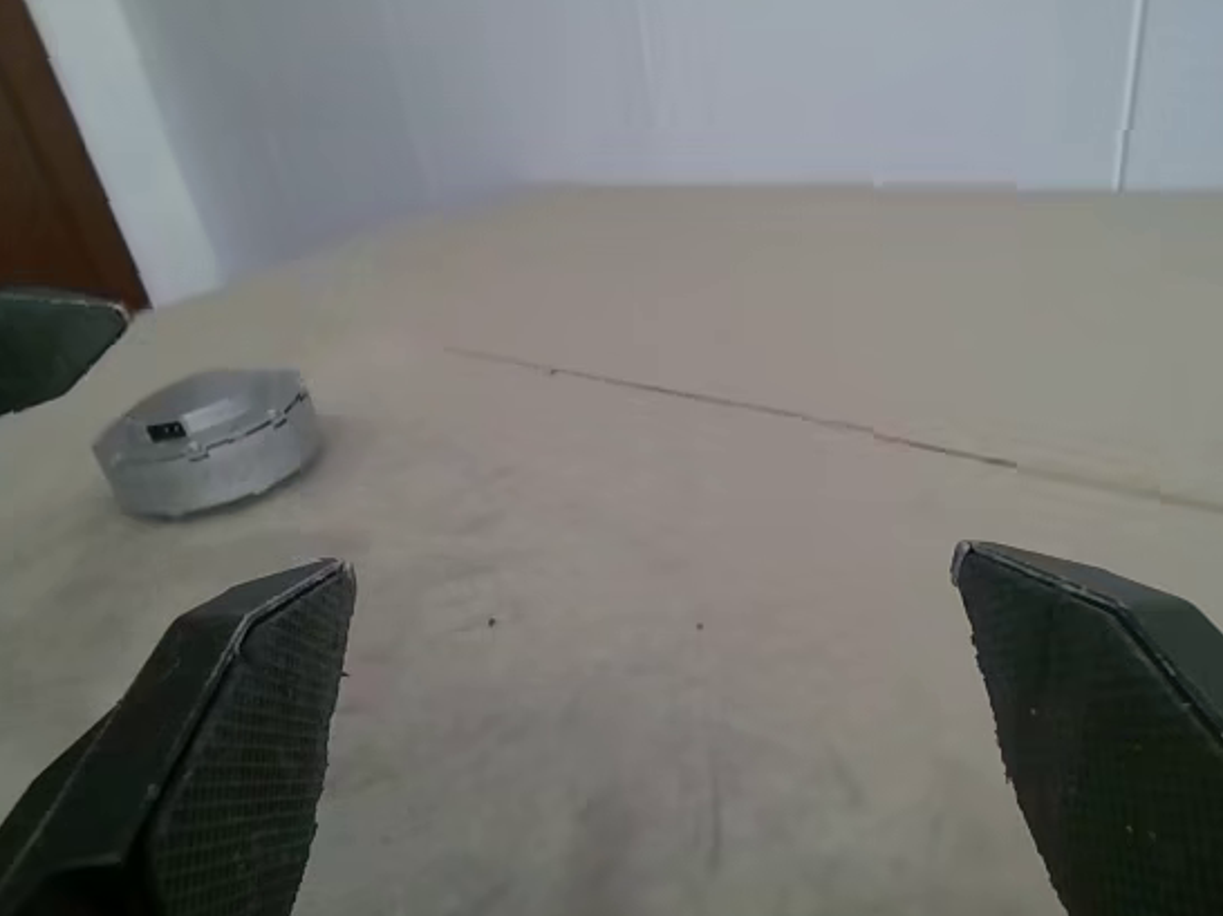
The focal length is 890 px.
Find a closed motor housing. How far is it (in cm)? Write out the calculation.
Location: (209, 440)
Opposite edges: (103, 475), (311, 405)
Size in pixels = sqrt((311 - 103)^2 + (475 - 405)^2) = 219 px
Actual size: about 8.6 cm
Depth = focal length * actual size / size in pixels = 890 * 8.6 / 219 = 34.9 cm
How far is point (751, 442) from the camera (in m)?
0.325
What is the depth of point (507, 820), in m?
0.195
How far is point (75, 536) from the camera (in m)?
0.358
